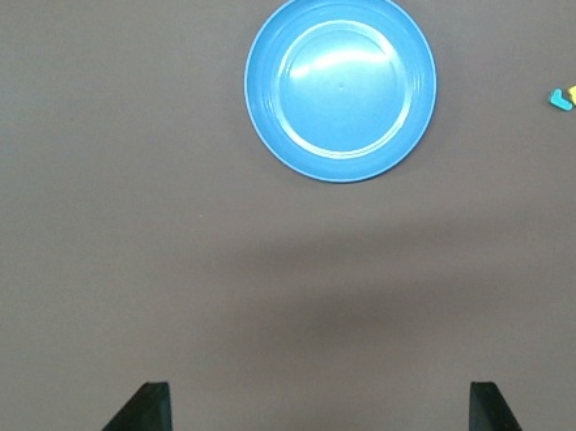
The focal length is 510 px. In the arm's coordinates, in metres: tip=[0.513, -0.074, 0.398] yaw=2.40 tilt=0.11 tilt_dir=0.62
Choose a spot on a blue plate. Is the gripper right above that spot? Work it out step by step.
Blue plate: pixel (340, 65)
Spot straight below the gripper: (353, 186)
Error right in the image ≈ -0.012 m
Error up in the image ≈ 0.130 m
Image right, in the arm's axes = (cos(yaw), sin(yaw)) = (cos(2.40), sin(2.40)) = (-0.737, 0.675)
Image up, in the arm's axes = (-sin(yaw), cos(yaw)) = (-0.675, -0.737)
Move = error right * image right + error up * image up = -0.012 * (-0.737, 0.675) + 0.130 * (-0.675, -0.737) = (-0.079, -0.104) m
New position = tip + move = (0.513, -0.074) + (-0.079, -0.104) = (0.434, -0.178) m
Distance to move = sqrt((-0.079)^2 + (-0.104)^2) = 0.131 m
Lined up (within 0.02 m)? 0.131 >= 0.02, so no
